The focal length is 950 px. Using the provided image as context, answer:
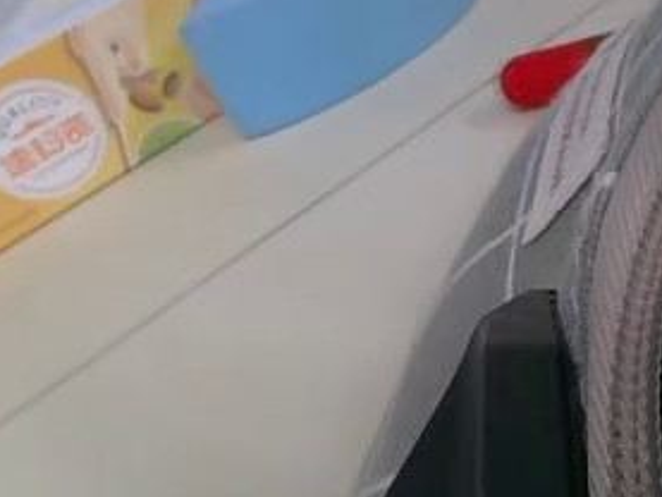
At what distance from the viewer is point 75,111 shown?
386 mm

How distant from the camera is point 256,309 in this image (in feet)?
0.878

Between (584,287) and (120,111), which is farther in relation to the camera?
(120,111)

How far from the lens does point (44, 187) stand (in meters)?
0.391

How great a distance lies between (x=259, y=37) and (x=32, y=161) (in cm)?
10.2

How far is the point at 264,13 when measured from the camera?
35.1 centimetres

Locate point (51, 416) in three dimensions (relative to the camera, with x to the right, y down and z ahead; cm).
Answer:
(-7.5, 4.6, 27.2)

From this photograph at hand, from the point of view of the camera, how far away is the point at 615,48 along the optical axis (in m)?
0.130

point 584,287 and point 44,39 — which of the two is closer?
point 584,287

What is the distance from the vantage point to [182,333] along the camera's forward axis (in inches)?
10.87

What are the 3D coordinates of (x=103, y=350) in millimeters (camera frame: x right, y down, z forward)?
(-65, 30, 291)

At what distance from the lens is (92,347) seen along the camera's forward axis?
296 millimetres

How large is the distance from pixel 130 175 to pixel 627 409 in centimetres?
35.1

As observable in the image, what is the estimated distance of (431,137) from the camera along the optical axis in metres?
0.308

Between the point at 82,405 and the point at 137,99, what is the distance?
16.1 centimetres

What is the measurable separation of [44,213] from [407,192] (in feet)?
0.569

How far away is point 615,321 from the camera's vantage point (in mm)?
70

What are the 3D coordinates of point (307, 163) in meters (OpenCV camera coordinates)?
(-0.007, -0.029, 0.335)

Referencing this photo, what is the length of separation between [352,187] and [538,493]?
24.5cm

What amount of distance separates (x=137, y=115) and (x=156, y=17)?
0.130 ft
